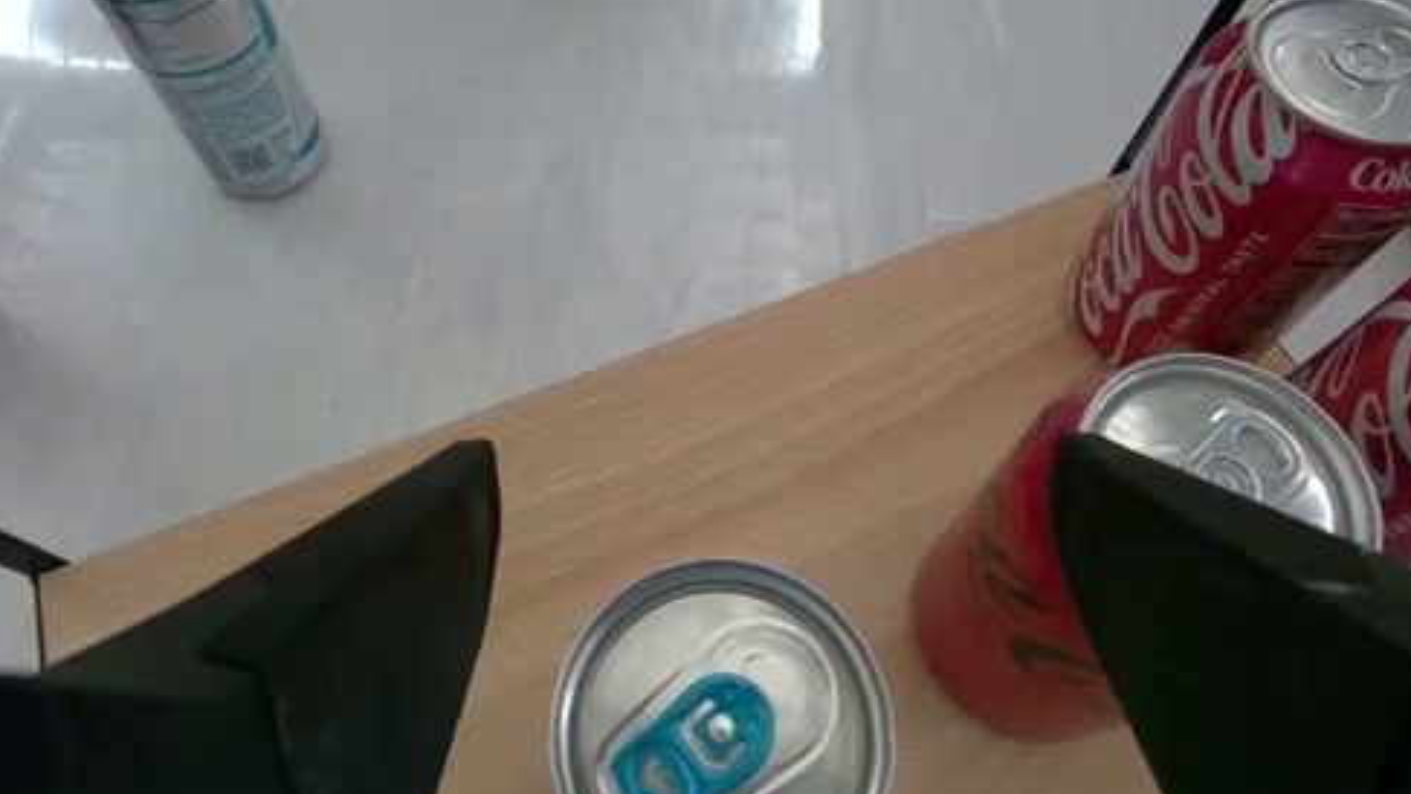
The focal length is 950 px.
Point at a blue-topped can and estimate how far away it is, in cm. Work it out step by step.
Pixel: (725, 725)
Opposite edges: (554, 708), (890, 708)
Size in the image = 890 - 554 = 336 px
Real size ≈ 5.1 cm
Distance = focal length · real size / size in the image = 950 · 5.1 / 336 = 14.4 cm
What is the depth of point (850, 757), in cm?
13.9
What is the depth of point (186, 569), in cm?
28.3
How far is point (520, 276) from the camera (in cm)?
39.2
